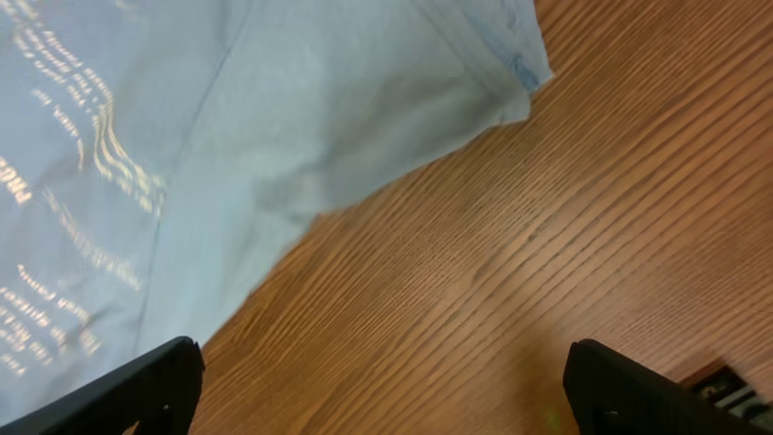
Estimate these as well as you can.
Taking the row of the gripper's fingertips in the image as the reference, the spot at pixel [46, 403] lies below it.
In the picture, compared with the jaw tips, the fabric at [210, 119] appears higher.
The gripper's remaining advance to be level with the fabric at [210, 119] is 6.7 in.
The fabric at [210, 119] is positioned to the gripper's left.
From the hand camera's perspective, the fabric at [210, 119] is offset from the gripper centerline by 1.0 in up.
